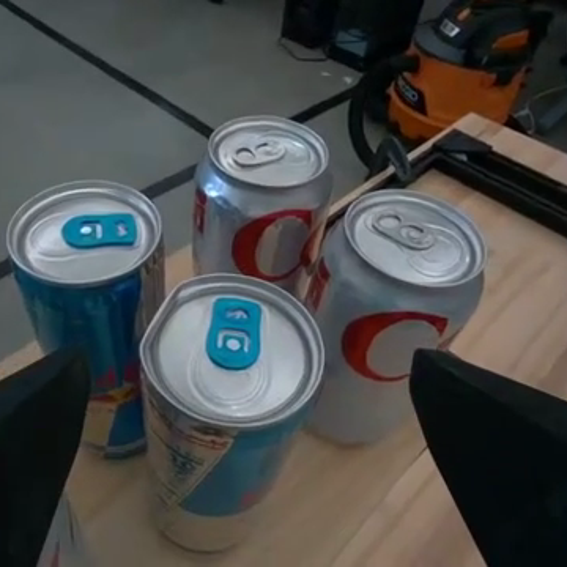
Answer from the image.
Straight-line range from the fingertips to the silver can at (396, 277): 0.089 m.
